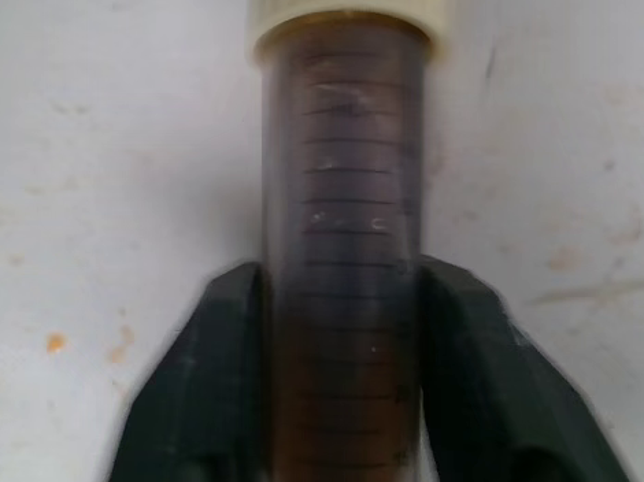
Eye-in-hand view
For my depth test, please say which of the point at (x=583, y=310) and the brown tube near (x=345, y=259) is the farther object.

the point at (x=583, y=310)

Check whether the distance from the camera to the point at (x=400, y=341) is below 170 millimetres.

yep

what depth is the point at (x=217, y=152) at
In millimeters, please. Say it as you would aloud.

one hundred thirteen millimetres

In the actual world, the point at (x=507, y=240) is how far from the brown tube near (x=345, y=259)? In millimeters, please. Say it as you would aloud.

forty-three millimetres

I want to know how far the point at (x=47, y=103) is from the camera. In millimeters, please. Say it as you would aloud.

one hundred fifteen millimetres

